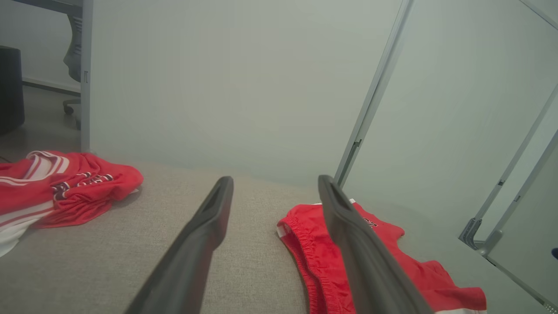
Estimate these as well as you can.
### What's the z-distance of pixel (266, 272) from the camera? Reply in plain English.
28cm, roughly.

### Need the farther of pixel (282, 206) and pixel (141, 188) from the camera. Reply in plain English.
Pixel (282, 206) is more distant.

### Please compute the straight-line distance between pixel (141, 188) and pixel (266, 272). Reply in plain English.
Estimated: 27cm.

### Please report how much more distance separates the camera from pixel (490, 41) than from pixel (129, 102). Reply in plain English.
14cm behind.

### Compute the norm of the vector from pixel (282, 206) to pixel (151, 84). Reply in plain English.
Estimated: 60cm.

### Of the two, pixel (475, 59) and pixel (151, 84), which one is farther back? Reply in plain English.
Pixel (475, 59), it's more distant.

